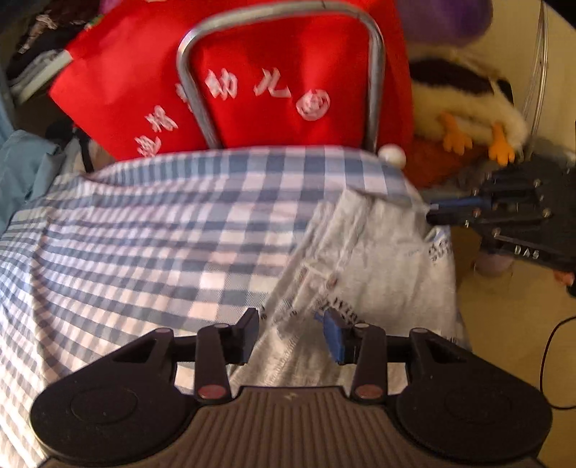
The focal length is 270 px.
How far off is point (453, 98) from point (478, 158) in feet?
0.662

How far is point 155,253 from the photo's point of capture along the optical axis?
270mm

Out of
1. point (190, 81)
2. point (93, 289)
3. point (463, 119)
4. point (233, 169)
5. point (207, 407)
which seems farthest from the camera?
point (463, 119)

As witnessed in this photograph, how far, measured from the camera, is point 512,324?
27.14 inches

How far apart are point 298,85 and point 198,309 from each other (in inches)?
11.41

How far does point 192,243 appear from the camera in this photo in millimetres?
276

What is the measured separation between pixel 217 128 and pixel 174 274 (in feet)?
0.766

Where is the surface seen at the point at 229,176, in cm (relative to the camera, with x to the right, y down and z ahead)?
(-8.6, -9.9, 35.4)

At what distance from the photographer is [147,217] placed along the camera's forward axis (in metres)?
0.320

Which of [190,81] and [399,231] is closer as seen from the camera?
[399,231]

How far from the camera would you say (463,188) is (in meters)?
0.669

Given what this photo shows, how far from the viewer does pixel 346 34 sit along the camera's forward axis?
0.245 metres

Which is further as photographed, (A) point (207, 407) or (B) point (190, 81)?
(B) point (190, 81)

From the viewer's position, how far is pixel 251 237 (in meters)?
0.271

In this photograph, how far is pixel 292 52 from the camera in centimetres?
27.3

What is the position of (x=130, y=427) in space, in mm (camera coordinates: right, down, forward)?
(-36, 40, 42)

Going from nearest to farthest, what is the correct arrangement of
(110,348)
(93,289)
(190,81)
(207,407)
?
(207,407) → (110,348) → (93,289) → (190,81)

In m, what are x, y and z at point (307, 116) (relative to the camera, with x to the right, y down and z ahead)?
(0.021, -0.177, 0.327)

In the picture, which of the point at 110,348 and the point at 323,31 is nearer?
the point at 110,348

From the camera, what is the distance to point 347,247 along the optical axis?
227 mm

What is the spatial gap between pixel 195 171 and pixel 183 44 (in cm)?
18.8

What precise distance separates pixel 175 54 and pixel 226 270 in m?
0.280

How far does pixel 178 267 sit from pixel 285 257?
10.9 cm
